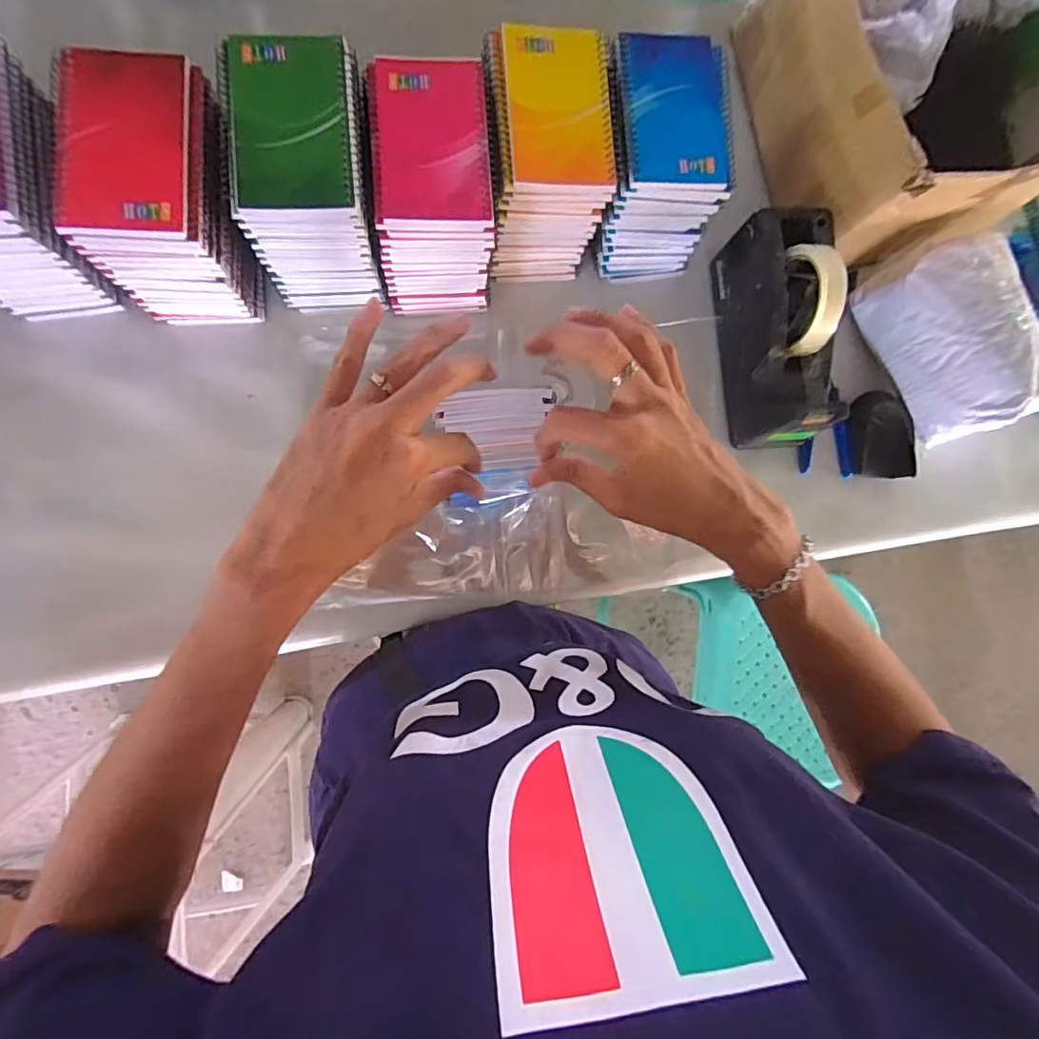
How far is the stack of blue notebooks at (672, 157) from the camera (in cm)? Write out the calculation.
Edges: (677, 34), (655, 277)
Physical size ≈ 22.4 cm
Size in the image = √((677 - 655)² + (277 - 34)²) = 244 px
Focal length ≈ 540 px
Distance from the camera = focal length · physical size / size in the image = 540 · 22.4 / 244 = 49.6 cm
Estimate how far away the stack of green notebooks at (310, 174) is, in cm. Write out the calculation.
Edges: (280, 35), (312, 312)
Physical size ≈ 22.9 cm
Size in the image = √((312 - 280)² + (312 - 35)²) = 279 px
Distance from the camera = focal length · physical size / size in the image = 540 · 22.9 / 279 = 44.3 cm
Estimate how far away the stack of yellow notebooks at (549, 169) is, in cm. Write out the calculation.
Edges: (548, 25), (556, 280)
Physical size ≈ 22.6 cm
Size in the image = √((556 - 548)² + (280 - 25)²) = 255 px
Distance from the camera = focal length · physical size / size in the image = 540 · 22.6 / 255 = 47.9 cm
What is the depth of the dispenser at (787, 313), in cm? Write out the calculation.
Edges: (770, 207), (794, 443)
Physical size ≈ 22.5 cm
Size in the image = √((794 - 770)² + (443 - 207)²) = 237 px
Distance from the camera = focal length · physical size / size in the image = 540 · 22.5 / 237 = 51.3 cm
